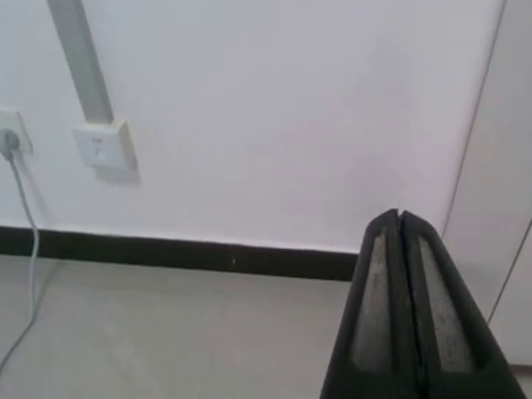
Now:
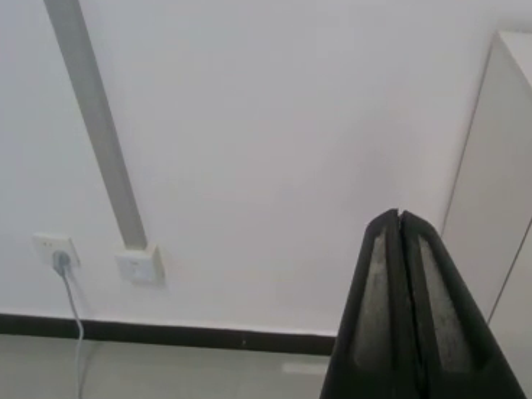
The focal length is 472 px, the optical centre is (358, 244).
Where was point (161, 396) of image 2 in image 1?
[132, 321]
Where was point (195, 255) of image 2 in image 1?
[173, 133]
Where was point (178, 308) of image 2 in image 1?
[154, 213]
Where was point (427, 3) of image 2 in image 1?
out of view
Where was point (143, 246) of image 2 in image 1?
[108, 119]
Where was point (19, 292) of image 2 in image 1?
out of view
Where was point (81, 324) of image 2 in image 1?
[38, 236]
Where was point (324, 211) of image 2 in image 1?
[332, 65]
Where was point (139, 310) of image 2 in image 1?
[107, 216]
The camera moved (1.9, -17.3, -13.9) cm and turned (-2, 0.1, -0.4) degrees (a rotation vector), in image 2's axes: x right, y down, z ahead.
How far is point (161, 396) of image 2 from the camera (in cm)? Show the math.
Match in image 1: (132, 321)
Lens distortion: small
With the camera's turn undone = (132, 321) rotated by (2, -0.1, 0.4) degrees = (132, 303)
Parallax in y = 303 - 396 = -93 px
Pixels from centre = 303 - 244 = 59 px
Depth = (focal length · move down - pixels from centre · move ahead) / parallax = (472 · (-17.3) - 59 · (-13.9)) / (-93) = (-8165.6 - (-820.1)) / (-93) = -7345.5 / (-93) = 79.0 cm
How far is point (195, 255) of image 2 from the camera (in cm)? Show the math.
Match in image 1: (173, 133)
Lens distortion: small
With the camera's turn undone = (173, 133) rotated by (2, -0.1, 0.4) degrees = (171, 114)
Parallax in y = 114 - 255 = -141 px
Pixels from centre = 114 - 244 = -130 px
Depth = (focal length · move down - pixels from centre · move ahead) / parallax = (472 · (-17.3) - (-130) · (-13.9)) / (-141) = (-8165.6 - 1807) / (-141) = -9972.6 / (-141) = 70.7 cm
